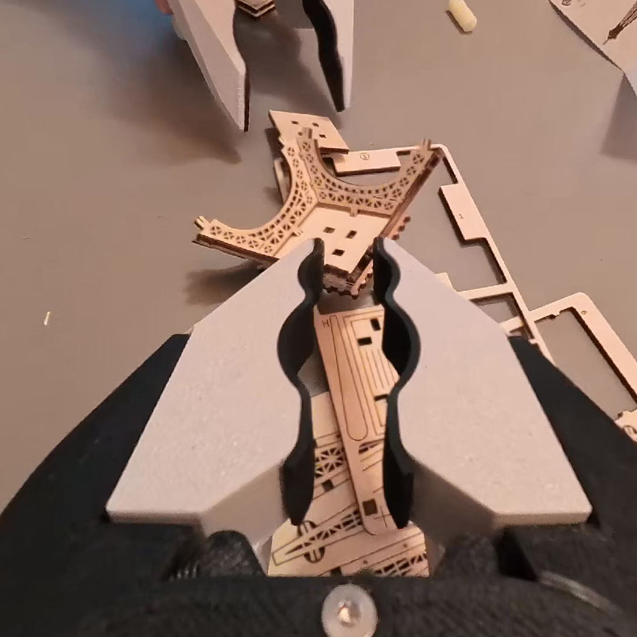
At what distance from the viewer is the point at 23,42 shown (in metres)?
0.246

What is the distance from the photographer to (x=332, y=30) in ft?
0.690

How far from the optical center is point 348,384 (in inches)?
7.01

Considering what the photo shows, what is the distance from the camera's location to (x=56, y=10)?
26.0 cm

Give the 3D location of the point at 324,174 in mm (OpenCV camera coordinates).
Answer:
(4, -62, 196)

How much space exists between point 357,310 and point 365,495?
0.069 m

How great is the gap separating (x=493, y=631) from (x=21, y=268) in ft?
0.657

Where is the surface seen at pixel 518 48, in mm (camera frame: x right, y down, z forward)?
(131, -176, 286)

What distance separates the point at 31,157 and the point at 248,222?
10.1cm

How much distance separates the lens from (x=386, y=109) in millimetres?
250

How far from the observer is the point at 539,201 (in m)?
0.231

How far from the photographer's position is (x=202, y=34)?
0.189 meters

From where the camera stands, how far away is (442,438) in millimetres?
74

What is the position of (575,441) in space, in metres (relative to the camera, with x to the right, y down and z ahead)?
(0.040, 0.018, 0.072)

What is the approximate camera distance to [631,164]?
248mm

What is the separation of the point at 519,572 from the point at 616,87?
326mm
